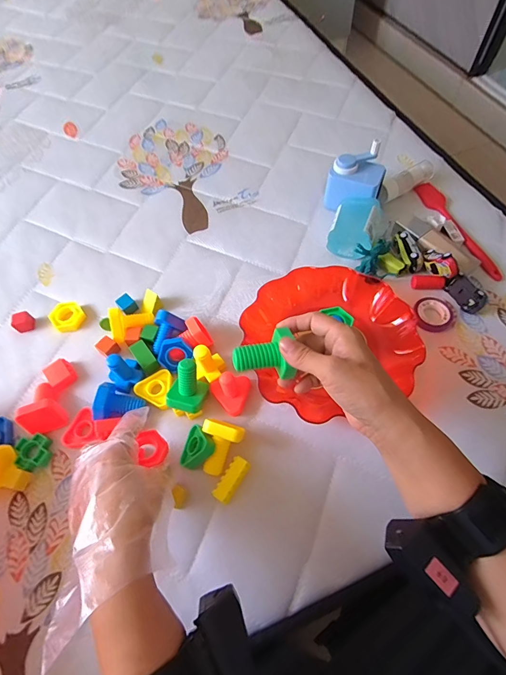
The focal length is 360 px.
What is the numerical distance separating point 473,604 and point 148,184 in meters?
0.673

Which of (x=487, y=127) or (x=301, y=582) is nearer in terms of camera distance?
(x=301, y=582)

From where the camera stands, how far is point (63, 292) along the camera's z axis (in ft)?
1.721

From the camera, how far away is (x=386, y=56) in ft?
4.883

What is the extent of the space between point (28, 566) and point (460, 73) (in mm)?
1699

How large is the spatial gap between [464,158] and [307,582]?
1579 millimetres

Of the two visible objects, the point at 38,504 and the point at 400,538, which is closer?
the point at 400,538

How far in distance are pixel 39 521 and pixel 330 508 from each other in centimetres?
30.6

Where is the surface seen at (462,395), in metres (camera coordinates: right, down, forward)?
(0.243, 0.067, 0.422)

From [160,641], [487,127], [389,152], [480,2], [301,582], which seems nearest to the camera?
[160,641]

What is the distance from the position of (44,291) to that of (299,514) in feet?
1.509

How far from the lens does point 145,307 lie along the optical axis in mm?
495

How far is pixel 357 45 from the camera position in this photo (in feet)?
5.115

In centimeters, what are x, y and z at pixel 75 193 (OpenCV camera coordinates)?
(-30.3, -24.5, 62.0)

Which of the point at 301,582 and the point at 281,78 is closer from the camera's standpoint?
the point at 301,582

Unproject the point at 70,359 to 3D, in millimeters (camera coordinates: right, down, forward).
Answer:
(-239, 29, 473)

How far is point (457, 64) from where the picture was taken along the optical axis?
124.0 centimetres

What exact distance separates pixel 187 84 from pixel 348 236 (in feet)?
1.725

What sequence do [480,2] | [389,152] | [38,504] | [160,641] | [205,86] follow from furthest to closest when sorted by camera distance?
[480,2], [205,86], [389,152], [38,504], [160,641]

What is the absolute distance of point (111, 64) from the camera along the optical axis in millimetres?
797

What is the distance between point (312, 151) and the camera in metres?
0.659

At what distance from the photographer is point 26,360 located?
47.6 cm

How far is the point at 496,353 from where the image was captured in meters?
0.447
